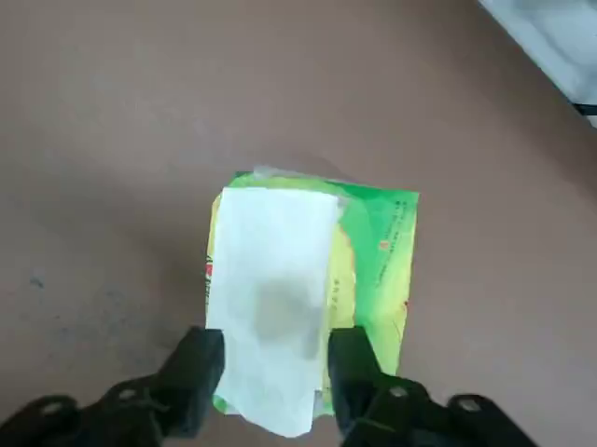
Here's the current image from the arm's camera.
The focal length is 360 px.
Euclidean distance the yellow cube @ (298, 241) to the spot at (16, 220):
Not in this picture
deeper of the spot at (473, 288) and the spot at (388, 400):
The spot at (473, 288)
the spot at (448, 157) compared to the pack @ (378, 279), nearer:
The pack @ (378, 279)
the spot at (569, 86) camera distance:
29 cm
